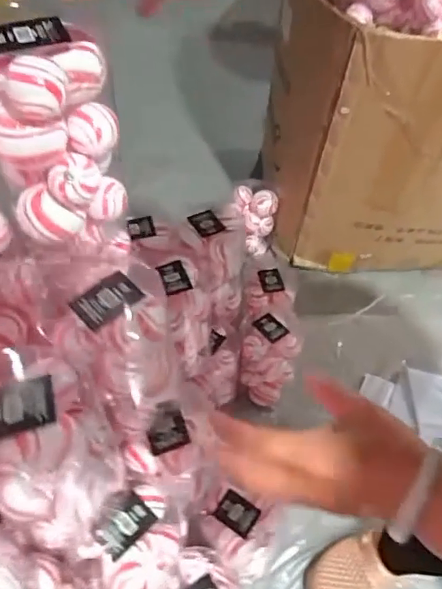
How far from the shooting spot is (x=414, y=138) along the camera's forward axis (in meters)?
0.980

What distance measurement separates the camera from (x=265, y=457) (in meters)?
0.348

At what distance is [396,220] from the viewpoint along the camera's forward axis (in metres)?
1.189

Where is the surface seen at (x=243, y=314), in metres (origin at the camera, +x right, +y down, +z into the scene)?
(0.047, 0.040, 1.061)

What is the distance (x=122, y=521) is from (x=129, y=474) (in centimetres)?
5.4

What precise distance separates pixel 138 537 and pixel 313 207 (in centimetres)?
86.7

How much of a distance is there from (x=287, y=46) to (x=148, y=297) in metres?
0.756

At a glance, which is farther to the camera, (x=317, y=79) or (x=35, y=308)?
(x=317, y=79)

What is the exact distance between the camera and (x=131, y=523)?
1.916ft

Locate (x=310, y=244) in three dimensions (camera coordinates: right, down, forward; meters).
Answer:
(0.236, -0.132, 1.328)

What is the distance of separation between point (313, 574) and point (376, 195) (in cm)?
78.1

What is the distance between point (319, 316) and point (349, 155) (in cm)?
42.4

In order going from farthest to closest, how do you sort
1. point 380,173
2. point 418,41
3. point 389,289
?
point 389,289, point 380,173, point 418,41

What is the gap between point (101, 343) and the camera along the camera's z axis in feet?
1.617

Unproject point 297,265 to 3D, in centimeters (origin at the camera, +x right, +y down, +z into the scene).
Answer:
(21.1, -7.9, 138.1)

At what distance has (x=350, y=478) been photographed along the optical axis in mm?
323

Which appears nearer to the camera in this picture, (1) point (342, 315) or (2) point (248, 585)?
(2) point (248, 585)

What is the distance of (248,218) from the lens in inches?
52.11

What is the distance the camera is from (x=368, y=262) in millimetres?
1340

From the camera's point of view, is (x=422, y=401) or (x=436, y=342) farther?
(x=436, y=342)

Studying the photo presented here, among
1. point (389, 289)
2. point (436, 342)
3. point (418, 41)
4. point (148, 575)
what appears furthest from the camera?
point (389, 289)

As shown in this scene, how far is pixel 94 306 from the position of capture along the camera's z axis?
499mm

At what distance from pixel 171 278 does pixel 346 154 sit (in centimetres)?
51.1
